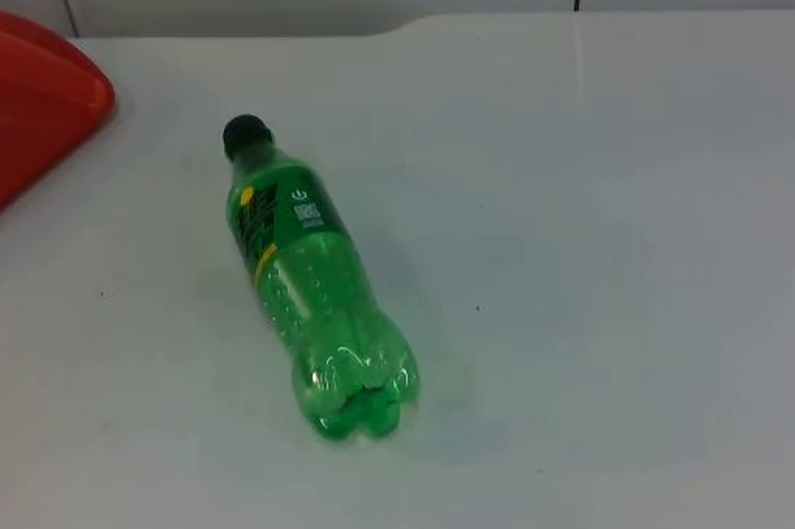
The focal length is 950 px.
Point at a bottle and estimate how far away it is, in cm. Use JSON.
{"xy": [353, 360], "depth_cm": 44.9}
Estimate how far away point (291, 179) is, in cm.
51.2
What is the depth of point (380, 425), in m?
0.468
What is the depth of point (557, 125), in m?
0.628
